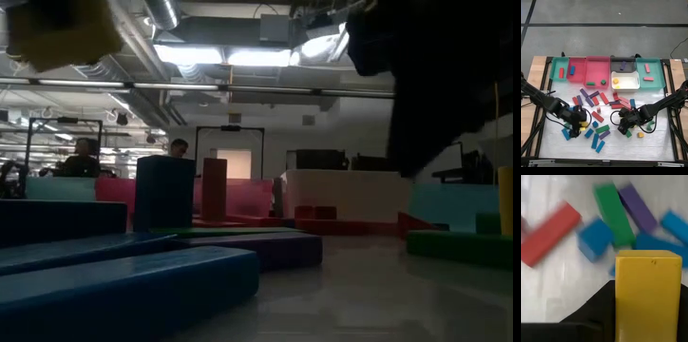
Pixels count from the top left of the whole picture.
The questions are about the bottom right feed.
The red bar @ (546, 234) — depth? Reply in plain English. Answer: The camera is 22 cm from the red bar @ (546, 234).
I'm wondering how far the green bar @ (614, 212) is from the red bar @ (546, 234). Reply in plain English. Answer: Looks like 9 cm.
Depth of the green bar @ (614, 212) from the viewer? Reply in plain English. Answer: It's about 24 cm away.
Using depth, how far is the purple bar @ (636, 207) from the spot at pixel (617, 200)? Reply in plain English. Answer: Close to 3 cm.
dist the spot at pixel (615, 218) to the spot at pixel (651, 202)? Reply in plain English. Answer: About 7 cm, straight-line.
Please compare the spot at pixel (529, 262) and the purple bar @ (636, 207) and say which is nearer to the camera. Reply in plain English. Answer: The spot at pixel (529, 262) sits closer.
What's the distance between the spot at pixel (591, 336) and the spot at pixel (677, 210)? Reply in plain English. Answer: Best guess: 27 cm.
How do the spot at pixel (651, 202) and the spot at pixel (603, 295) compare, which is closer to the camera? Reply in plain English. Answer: The spot at pixel (603, 295) is closer to the camera.
